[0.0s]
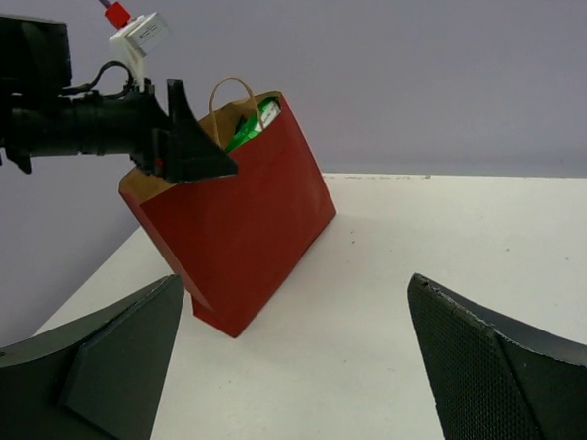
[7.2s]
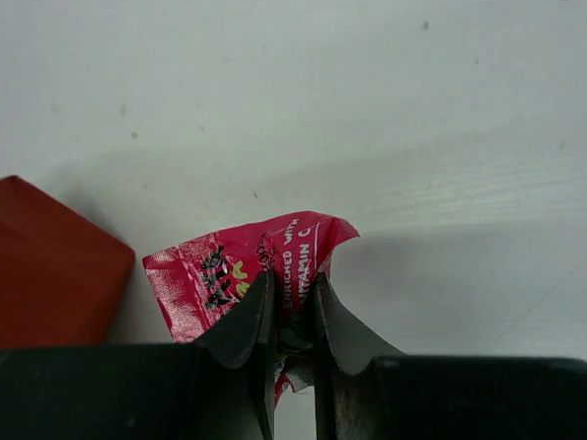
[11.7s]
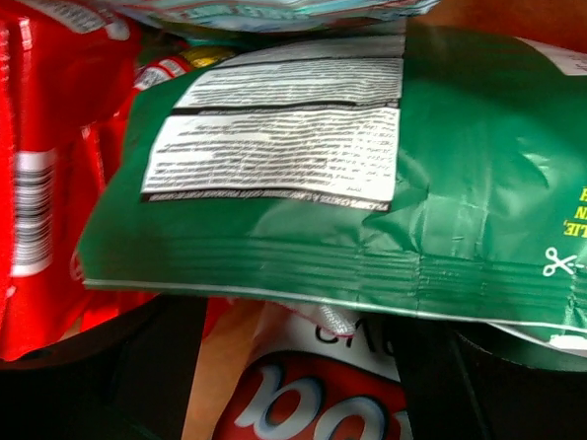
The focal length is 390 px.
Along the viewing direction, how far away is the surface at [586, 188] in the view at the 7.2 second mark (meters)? ~0.210 metres.
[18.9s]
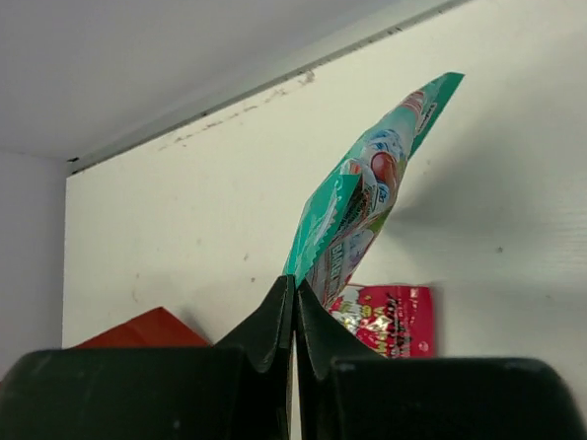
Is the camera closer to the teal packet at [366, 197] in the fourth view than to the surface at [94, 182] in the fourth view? Yes.
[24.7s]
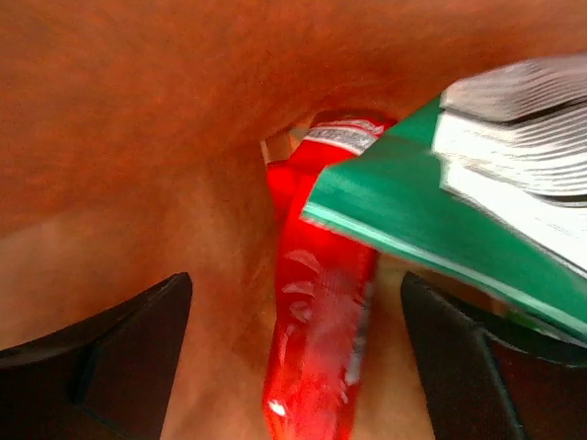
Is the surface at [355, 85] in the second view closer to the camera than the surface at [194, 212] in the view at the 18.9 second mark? Yes.
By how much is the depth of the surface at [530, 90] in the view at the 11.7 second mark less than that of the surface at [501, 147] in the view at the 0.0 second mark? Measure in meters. 0.592 metres.
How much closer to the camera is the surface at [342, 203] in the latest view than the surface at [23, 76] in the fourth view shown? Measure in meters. 0.359 metres.
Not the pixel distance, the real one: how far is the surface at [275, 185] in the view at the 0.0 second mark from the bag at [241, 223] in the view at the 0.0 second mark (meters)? ~0.080 metres.
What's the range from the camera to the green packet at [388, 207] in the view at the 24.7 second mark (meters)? ~0.110 metres.
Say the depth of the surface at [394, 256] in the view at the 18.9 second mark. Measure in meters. ~0.315 metres.
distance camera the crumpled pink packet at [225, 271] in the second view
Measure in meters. ~0.149 metres.
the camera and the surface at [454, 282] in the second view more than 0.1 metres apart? Yes.
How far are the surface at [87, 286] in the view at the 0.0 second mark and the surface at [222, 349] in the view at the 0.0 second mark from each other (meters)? ~0.423 metres.
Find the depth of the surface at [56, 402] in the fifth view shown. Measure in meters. ~0.066 metres.
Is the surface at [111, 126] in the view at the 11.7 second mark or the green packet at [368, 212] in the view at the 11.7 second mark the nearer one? The green packet at [368, 212] in the view at the 11.7 second mark.
